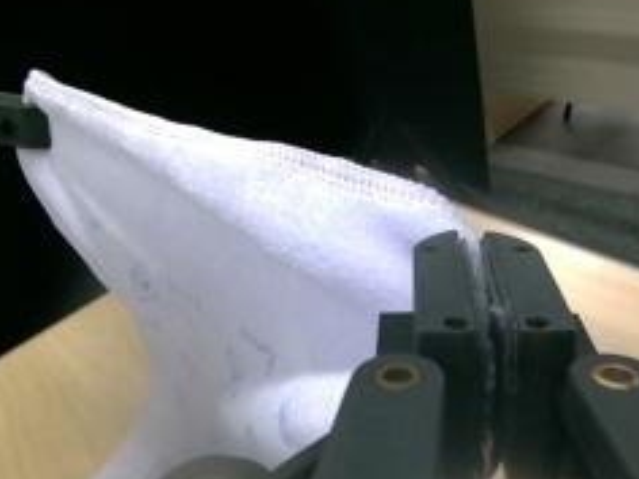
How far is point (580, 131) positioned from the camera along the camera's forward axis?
1.931 meters

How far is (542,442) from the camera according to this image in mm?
74

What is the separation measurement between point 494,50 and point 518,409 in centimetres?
180.8

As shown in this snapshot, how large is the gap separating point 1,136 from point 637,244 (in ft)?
4.737

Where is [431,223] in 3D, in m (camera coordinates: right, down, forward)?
(0.022, -0.003, 0.112)

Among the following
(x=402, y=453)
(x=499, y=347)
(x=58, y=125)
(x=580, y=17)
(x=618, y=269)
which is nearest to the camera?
(x=402, y=453)

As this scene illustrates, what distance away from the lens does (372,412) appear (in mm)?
62

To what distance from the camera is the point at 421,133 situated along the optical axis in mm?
1476

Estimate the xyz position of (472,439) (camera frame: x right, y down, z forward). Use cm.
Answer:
(2.0, 2.7, 7.6)

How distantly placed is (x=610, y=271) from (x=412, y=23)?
97.3 cm

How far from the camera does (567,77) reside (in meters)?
1.566

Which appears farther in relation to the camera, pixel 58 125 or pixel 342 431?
pixel 58 125

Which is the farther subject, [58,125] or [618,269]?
[618,269]

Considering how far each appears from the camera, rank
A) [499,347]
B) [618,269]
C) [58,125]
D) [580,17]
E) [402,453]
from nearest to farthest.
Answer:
1. [402,453]
2. [499,347]
3. [58,125]
4. [618,269]
5. [580,17]

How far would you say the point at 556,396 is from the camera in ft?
0.236

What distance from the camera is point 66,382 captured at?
0.600 m

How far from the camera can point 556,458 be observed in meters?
0.073

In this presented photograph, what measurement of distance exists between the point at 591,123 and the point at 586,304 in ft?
5.696

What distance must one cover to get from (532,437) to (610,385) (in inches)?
0.63

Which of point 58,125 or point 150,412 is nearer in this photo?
point 58,125

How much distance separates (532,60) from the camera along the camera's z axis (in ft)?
5.332

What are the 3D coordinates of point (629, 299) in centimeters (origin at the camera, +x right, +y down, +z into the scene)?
(24.9, 4.8, 43.9)

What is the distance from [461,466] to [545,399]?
15mm
